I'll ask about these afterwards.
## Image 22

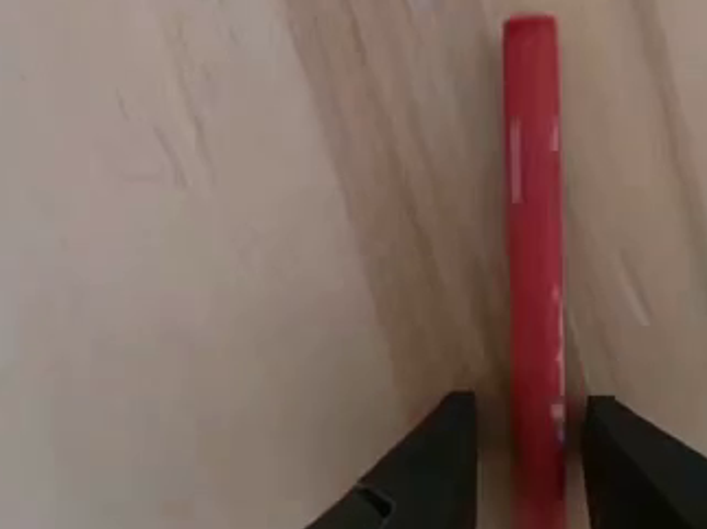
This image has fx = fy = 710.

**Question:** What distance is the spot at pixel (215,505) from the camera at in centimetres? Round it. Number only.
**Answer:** 11

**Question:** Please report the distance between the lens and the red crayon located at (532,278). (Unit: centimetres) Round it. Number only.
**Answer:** 9

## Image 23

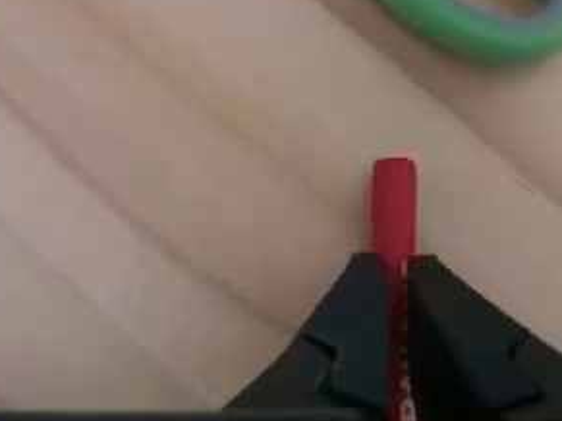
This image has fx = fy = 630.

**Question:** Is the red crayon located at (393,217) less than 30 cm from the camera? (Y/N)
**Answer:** Y

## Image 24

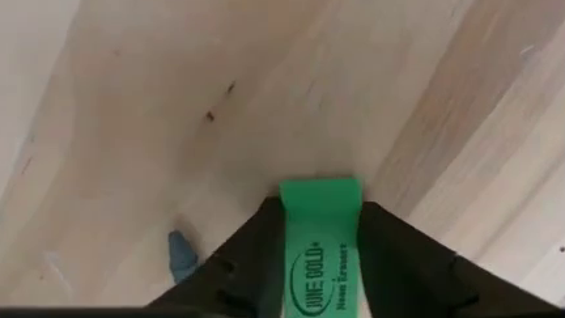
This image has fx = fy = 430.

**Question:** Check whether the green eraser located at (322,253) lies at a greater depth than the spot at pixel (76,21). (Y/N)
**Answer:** Y

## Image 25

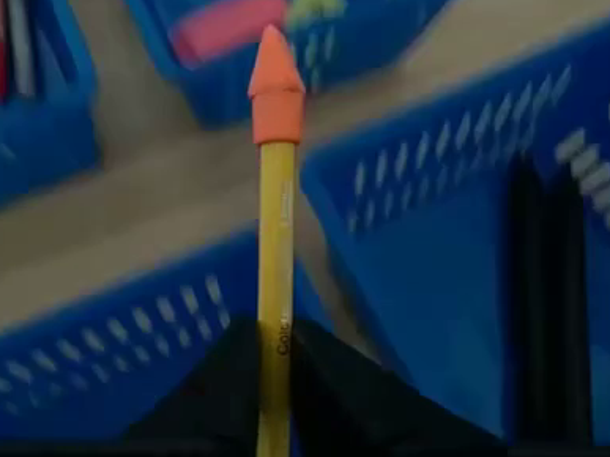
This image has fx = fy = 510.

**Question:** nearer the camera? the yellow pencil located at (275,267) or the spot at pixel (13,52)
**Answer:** yellow pencil located at (275,267)

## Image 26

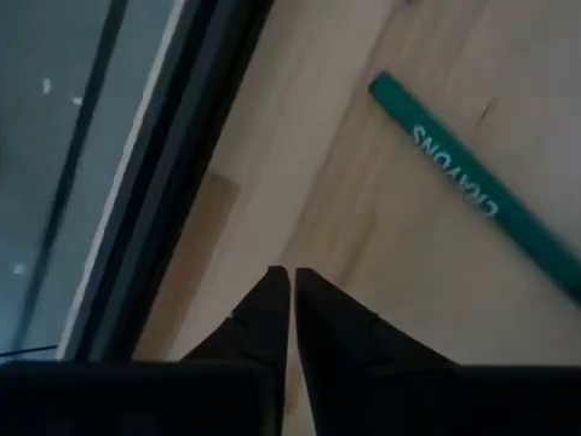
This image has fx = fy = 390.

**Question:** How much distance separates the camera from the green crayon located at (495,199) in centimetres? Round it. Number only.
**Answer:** 11

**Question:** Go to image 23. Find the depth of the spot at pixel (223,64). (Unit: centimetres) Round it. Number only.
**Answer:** 12

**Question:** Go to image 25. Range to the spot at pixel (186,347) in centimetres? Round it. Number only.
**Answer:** 16

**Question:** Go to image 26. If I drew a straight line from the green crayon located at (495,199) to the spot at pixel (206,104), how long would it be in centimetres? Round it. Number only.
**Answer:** 9

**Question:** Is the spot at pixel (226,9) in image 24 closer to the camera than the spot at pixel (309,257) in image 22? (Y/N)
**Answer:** Y

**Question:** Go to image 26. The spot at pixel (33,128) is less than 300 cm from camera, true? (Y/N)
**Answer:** Y

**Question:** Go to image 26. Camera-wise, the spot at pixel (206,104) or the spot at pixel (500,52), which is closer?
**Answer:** spot at pixel (500,52)

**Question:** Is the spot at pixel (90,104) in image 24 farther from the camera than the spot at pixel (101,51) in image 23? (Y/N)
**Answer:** N

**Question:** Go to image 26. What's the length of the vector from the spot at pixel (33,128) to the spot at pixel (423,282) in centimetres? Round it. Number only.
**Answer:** 166

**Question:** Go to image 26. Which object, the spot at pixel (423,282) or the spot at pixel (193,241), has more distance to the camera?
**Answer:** spot at pixel (193,241)

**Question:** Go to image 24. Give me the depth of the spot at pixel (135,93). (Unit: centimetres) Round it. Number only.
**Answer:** 9

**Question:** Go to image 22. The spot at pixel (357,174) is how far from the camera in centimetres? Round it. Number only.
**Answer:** 10

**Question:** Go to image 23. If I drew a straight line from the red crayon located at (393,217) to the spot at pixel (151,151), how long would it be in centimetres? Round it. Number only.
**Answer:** 5

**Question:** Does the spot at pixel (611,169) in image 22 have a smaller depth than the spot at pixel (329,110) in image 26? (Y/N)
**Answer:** Y

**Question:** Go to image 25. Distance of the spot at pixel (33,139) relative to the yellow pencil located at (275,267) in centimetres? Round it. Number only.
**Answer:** 10

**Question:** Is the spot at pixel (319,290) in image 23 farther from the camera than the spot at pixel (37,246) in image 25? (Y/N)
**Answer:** N

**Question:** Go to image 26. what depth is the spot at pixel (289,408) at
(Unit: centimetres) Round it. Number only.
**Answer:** 14

